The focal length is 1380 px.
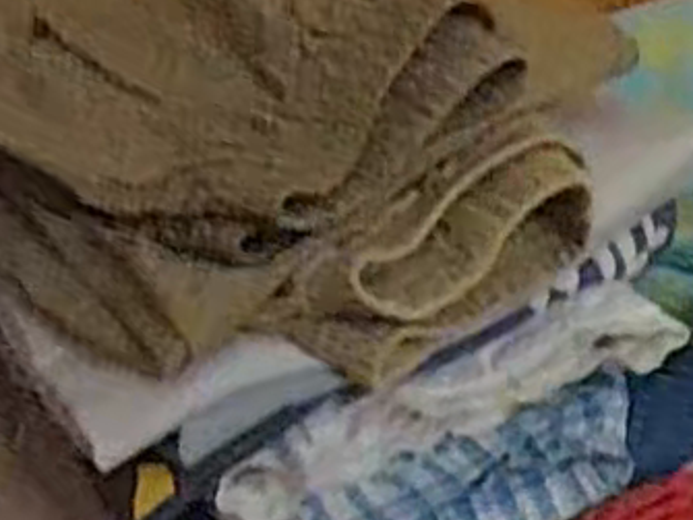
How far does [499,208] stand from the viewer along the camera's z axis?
0.502 m

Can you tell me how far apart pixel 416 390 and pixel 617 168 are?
12.7 cm

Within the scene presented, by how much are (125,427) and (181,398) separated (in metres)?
0.022

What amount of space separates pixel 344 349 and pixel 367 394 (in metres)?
0.021

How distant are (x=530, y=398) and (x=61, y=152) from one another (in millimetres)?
206

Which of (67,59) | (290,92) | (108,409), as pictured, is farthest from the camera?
(67,59)

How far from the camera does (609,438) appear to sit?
0.538 m

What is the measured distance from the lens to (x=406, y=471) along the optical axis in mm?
514

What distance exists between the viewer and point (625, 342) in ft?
1.775

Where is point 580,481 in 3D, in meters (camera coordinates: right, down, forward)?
(0.091, 0.086, 0.536)

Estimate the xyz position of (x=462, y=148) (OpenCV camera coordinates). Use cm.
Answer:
(4.3, -4.1, 50.8)

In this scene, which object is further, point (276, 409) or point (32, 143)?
point (32, 143)

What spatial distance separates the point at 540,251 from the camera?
53.2 centimetres

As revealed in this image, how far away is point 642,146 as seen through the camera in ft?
1.847

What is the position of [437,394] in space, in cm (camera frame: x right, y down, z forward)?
(3.4, 5.0, 51.7)

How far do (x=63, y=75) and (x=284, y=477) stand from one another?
19.4 cm

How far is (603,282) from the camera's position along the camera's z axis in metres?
0.543

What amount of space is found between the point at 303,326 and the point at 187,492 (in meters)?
0.070

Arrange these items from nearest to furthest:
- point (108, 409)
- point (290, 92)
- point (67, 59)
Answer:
point (108, 409) → point (290, 92) → point (67, 59)

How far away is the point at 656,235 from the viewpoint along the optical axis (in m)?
0.569

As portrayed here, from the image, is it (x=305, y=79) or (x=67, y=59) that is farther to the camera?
(x=67, y=59)

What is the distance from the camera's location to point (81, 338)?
507 millimetres
